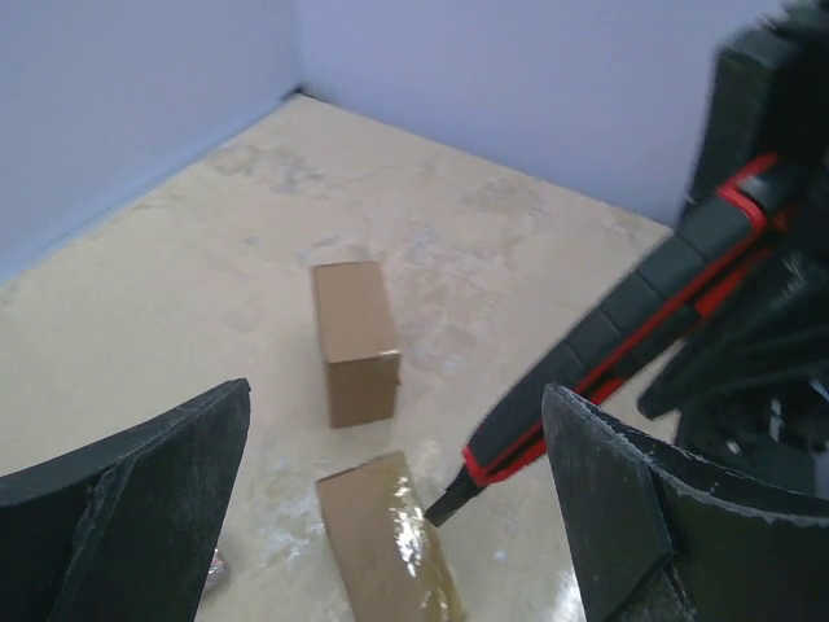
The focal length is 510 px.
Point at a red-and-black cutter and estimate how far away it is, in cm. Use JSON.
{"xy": [678, 285], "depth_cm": 15.7}
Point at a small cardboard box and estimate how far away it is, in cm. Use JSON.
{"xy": [355, 324], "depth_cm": 41.9}
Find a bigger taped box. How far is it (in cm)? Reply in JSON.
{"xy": [384, 543], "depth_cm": 30.7}
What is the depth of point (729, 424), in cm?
49.1
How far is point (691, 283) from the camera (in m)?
0.155
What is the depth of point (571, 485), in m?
0.120
